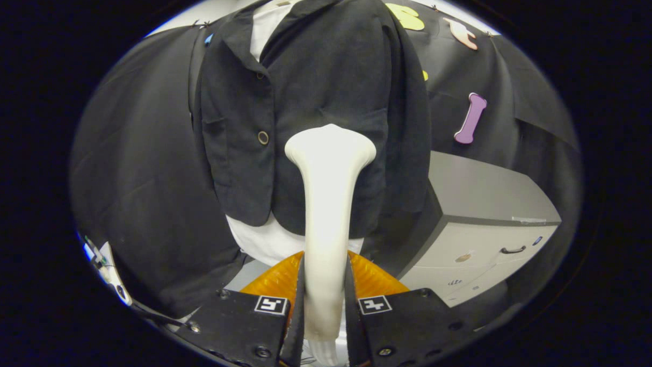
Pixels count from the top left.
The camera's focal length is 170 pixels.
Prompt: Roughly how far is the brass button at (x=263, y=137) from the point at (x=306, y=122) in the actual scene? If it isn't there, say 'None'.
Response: around 0.074 m

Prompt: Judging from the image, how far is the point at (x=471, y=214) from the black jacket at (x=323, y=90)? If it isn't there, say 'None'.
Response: around 0.295 m

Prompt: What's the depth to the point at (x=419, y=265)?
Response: around 0.274 m

